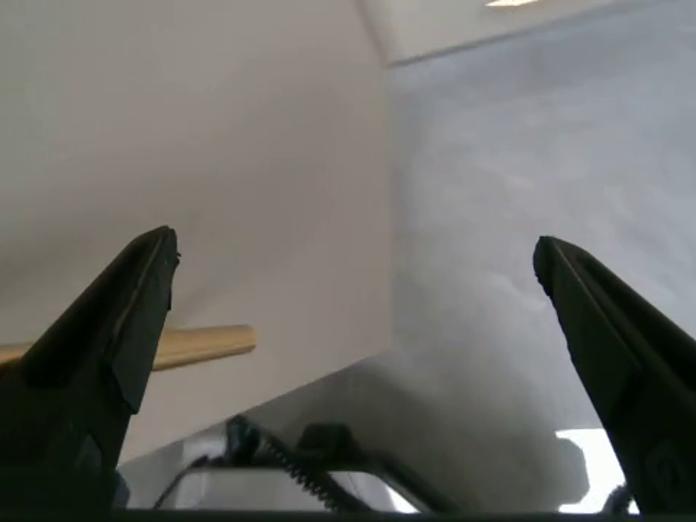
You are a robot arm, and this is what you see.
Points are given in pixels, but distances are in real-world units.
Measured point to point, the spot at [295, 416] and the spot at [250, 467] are 25.5 cm apart.
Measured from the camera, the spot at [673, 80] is 66.8 cm away.
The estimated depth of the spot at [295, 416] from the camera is 77.5 cm.
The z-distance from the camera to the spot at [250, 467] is 52.2 cm.
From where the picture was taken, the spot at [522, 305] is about 68.0 cm away.
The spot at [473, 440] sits 68.0 cm from the camera.
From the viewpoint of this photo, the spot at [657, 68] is 67.5 cm away.
